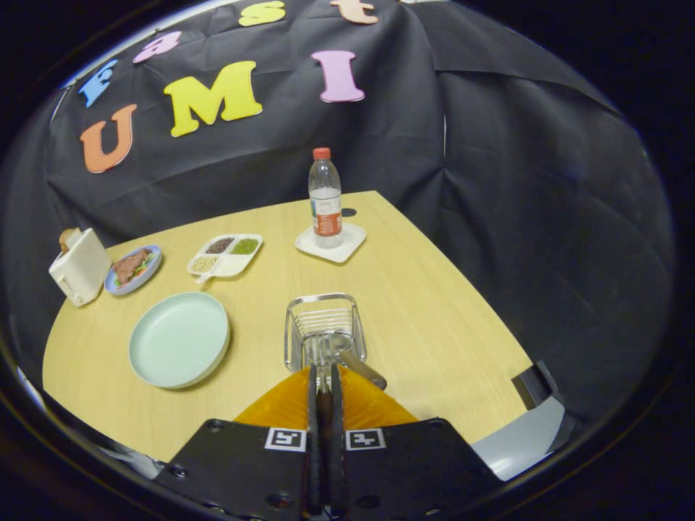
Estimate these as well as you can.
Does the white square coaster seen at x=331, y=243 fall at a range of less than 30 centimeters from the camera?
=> No
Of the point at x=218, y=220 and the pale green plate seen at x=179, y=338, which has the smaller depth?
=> The pale green plate seen at x=179, y=338, by the look of it.
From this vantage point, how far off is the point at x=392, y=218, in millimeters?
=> Roughly 594 millimeters from the viewpoint.
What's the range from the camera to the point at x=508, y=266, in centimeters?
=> Looks like 71.1 centimeters.
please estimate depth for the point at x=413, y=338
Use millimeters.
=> It's about 300 millimeters away.
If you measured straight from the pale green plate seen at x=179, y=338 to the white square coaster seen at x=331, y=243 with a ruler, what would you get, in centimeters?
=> My estimate is 36.4 centimeters.
